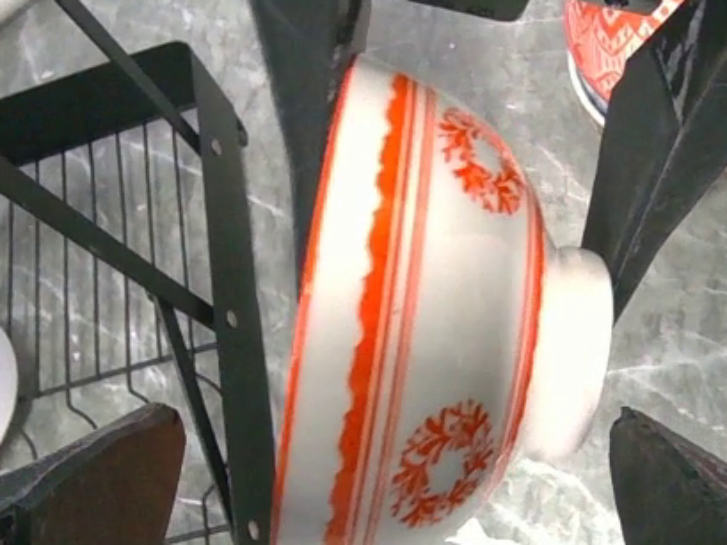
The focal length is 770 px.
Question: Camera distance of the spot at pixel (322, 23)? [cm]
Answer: 13.6cm

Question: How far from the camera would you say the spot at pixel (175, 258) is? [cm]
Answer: 44.4cm

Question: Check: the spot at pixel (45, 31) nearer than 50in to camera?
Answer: yes

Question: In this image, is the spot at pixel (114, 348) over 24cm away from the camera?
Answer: yes

